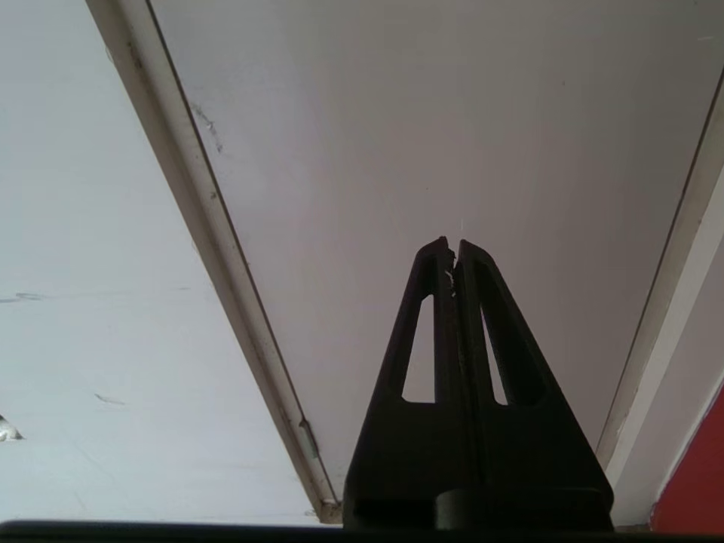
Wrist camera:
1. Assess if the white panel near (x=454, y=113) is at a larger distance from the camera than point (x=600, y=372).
No.
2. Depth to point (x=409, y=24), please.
Depth: 42.8 centimeters.
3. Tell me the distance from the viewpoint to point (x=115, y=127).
Maybe 48.5 centimeters.
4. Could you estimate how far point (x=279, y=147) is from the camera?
The camera is 51.2 centimeters from point (x=279, y=147).
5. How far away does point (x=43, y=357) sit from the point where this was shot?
It's about 71.6 centimeters away.
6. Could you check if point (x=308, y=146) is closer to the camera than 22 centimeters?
No.
